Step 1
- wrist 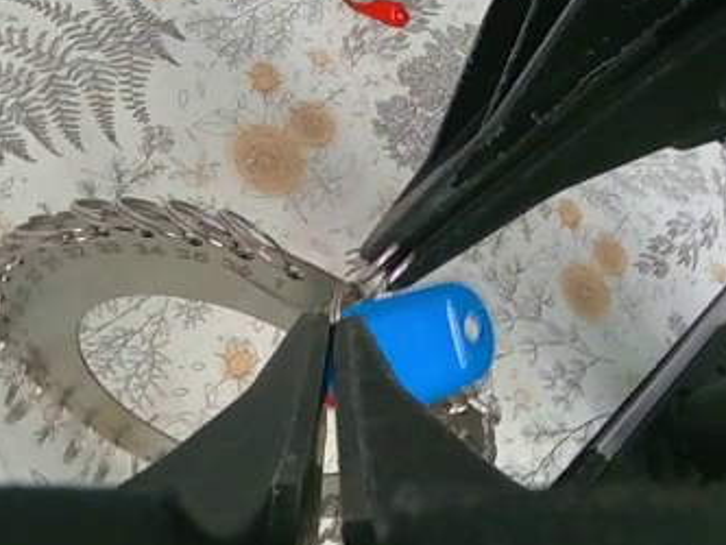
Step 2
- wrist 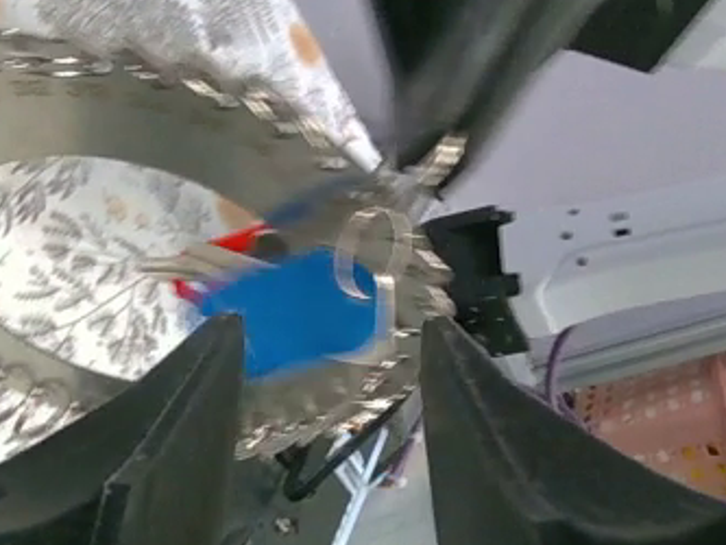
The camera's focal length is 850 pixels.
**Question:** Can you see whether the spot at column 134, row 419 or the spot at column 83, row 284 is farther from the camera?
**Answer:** The farther one is the spot at column 83, row 284.

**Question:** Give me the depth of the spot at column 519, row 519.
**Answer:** Somewhere near 2.7 in.

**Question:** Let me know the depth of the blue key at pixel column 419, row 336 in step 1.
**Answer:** I'd estimate 6.6 in.

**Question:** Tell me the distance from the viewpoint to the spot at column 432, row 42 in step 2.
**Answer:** It's about 6.6 in away.

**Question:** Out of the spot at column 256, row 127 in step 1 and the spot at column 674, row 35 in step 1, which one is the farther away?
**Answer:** The spot at column 256, row 127 in step 1 is further.

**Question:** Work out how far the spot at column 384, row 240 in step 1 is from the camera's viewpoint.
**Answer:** Approximately 6.9 in.

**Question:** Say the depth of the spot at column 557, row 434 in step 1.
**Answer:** 19.2 in, roughly.

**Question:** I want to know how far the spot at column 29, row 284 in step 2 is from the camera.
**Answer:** It's 15.4 in away.

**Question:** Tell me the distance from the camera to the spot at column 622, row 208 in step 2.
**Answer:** It's 18.6 in away.

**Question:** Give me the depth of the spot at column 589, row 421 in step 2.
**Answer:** Estimated at 35.6 in.

